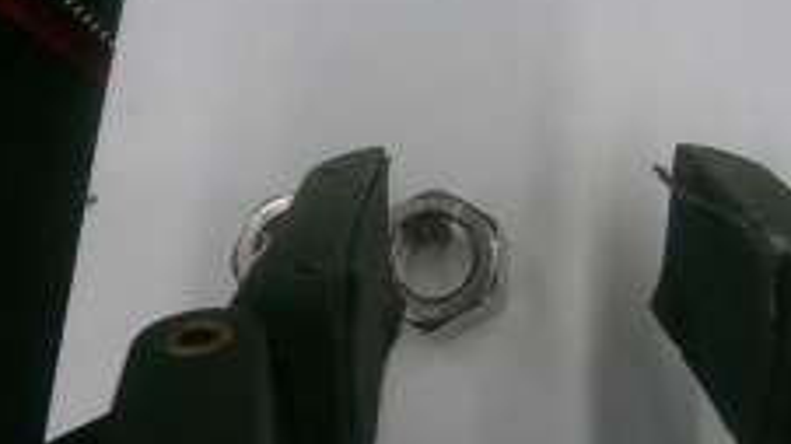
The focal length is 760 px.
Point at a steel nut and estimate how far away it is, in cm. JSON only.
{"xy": [435, 218], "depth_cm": 12.1}
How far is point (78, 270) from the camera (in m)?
0.14
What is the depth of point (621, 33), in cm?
13.5
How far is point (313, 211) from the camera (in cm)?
8.9
